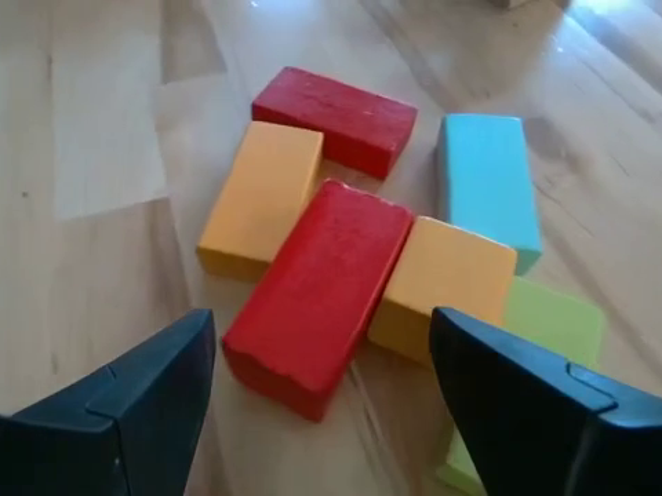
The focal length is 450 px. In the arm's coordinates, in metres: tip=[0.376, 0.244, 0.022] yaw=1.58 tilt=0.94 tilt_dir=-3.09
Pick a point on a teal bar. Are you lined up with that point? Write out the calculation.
Teal bar: pixel (488, 185)
Going straight down, the gripper lands at: (330, 331)
Gap right in the picture: about 0.057 m
Gap up in the picture: about 0.056 m
Picture right, in the arm's axes = (cos(yaw), sin(yaw)) = (cos(1.58), sin(1.58)) = (-0.009, 1.000)
Picture up, in the arm's axes = (-sin(yaw), cos(yaw)) = (-1.000, -0.009)
Move = gap right * picture right + gap up * picture up = 0.057 * (-0.009, 1.000) + 0.056 * (-1.000, -0.009) = (-0.057, 0.056) m
Goal = tip + move = (0.376, 0.244) + (-0.057, 0.056) = (0.319, 0.300) m
Length of the move = sqrt((-0.057)^2 + 0.056^2) = 0.080 m
Lined up (within 0.02 m)? 0.080 >= 0.02, so no
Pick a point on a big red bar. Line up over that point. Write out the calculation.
Big red bar: pixel (317, 294)
Going straight down, the gripper lands at: (330, 331)
Gap right in the picture: about -0.003 m
Gap up in the picture: about 0.010 m
Picture right, in the arm's axes = (cos(yaw), sin(yaw)) = (cos(1.58), sin(1.58)) = (-0.009, 1.000)
Picture up, in the arm's axes = (-sin(yaw), cos(yaw)) = (-1.000, -0.009)
Move = gap right * picture right + gap up * picture up = -0.003 * (-0.009, 1.000) + 0.010 * (-1.000, -0.009) = (-0.010, -0.003) m
Goal = tip + move = (0.376, 0.244) + (-0.010, -0.003) = (0.366, 0.241) m
Length of the move = sqrt((-0.010)^2 + (-0.003)^2) = 0.010 m
Lined up before moving (within 0.02 m)? 0.010 < 0.02, so yes
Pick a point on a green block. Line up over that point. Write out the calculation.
Green block: pixel (549, 331)
Going straight down, the gripper lands at: (330, 331)
Gap right in the picture: about 0.062 m
Gap up in the picture: about 0.004 m
Picture right, in the arm's axes = (cos(yaw), sin(yaw)) = (cos(1.58), sin(1.58)) = (-0.009, 1.000)
Picture up, in the arm's axes = (-sin(yaw), cos(yaw)) = (-1.000, -0.009)
Move = gap right * picture right + gap up * picture up = 0.062 * (-0.009, 1.000) + 0.004 * (-1.000, -0.009) = (-0.005, 0.062) m
Goal = tip + move = (0.376, 0.244) + (-0.005, 0.062) = (0.371, 0.306) m
Length of the move = sqrt((-0.005)^2 + 0.062^2) = 0.062 m
Lined up before moving (within 0.02 m)? 0.062 >= 0.02, so no
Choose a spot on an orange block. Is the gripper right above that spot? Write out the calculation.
Orange block: pixel (261, 197)
Going straight down, the gripper lands at: (330, 331)
Gap right in the picture: about -0.020 m
Gap up in the picture: about 0.053 m
Picture right, in the arm's axes = (cos(yaw), sin(yaw)) = (cos(1.58), sin(1.58)) = (-0.009, 1.000)
Picture up, in the arm's axes = (-sin(yaw), cos(yaw)) = (-1.000, -0.009)
Move = gap right * picture right + gap up * picture up = -0.020 * (-0.009, 1.000) + 0.053 * (-1.000, -0.009) = (-0.053, -0.020) m
Goal = tip + move = (0.376, 0.244) + (-0.053, -0.020) = (0.323, 0.224) m
Length of the move = sqrt((-0.053)^2 + (-0.020)^2) = 0.057 m
Lined up (within 0.02 m)? 0.057 >= 0.02, so no
